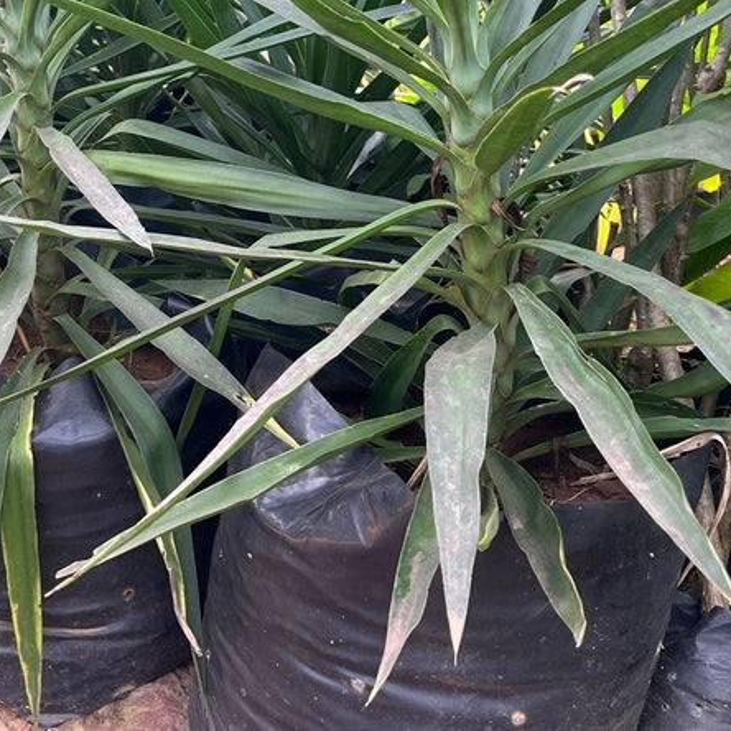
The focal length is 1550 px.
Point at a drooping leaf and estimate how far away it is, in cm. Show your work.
Pixel: (22, 552)
Endpoints: (18, 400), (35, 717)
Size in the image = sqrt((35 - 18)^2 + (717 - 400)^2) = 317 px
Actual size: about 31.2 cm
Depth = focal length * actual size / size in the image = 1550 * 31.2 / 317 = 152.6 cm
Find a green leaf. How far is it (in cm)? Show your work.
Pixel: (275, 405)
Endpoints: (74, 573), (460, 228)
Size in the image = sqrt((460 - 74)^2 + (573 - 228)^2) = 518 px
Actual size: about 38.3 cm
Depth = focal length * actual size / size in the image = 1550 * 38.3 / 518 = 114.6 cm
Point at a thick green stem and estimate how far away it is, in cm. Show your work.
Pixel: (486, 269)
Endpoints: (463, 121), (502, 437)
Size in the image = sqrt((502 - 463)^2 + (437 - 121)^2) = 318 px
Actual size: about 28.2 cm
Depth = focal length * actual size / size in the image = 1550 * 28.2 / 318 = 137.5 cm
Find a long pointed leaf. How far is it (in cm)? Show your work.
Pixel: (458, 456)
Endpoints: (455, 657), (465, 331)
Size in the image = sqrt((465 - 455)^2 + (657 - 331)^2) = 326 px
Actual size: about 24.3 cm
Depth = focal length * actual size / size in the image = 1550 * 24.3 / 326 = 115.5 cm
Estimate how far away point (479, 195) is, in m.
1.326
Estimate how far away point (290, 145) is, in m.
1.695
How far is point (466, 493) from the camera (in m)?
1.119
